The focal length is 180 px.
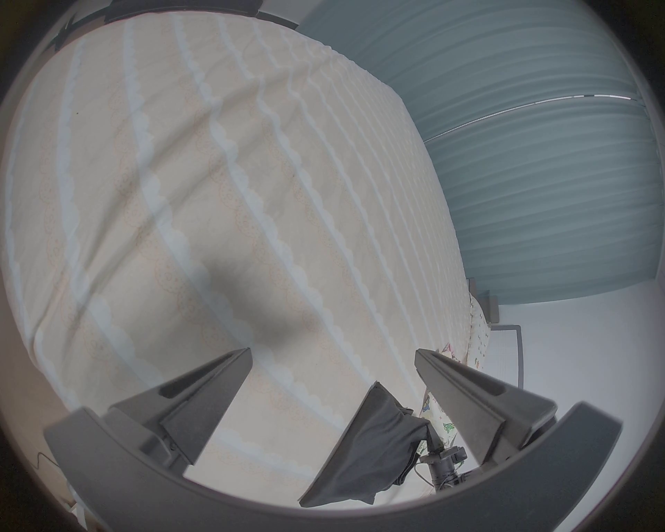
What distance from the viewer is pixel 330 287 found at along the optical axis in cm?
20.8

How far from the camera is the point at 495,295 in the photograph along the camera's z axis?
142.0 cm

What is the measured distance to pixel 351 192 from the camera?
0.853 ft

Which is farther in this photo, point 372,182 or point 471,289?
point 471,289

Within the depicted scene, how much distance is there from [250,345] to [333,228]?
6.30 inches

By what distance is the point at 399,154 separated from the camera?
0.47 metres

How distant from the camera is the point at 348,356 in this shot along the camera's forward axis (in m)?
0.21

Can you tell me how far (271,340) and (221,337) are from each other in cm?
4.5

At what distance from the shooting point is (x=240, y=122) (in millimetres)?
145

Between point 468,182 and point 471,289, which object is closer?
point 468,182

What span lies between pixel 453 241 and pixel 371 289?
958 millimetres

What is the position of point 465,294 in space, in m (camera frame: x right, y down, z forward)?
(0.925, 0.196, 1.053)

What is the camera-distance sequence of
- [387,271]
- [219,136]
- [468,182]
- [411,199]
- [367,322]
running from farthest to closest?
[468,182], [411,199], [387,271], [367,322], [219,136]

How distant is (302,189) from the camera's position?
0.20 m

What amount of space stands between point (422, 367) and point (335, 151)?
28.6 cm

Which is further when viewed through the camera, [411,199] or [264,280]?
[411,199]

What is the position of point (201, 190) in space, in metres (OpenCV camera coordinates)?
(-0.107, -0.062, 0.121)

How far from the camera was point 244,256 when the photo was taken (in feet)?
0.47

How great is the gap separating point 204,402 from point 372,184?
353 mm

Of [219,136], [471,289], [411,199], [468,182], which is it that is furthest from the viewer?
[471,289]

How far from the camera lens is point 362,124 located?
33.4 cm

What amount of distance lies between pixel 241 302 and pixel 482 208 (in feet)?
5.45

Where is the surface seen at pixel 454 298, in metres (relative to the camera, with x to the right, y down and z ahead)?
(0.580, 0.151, 0.740)
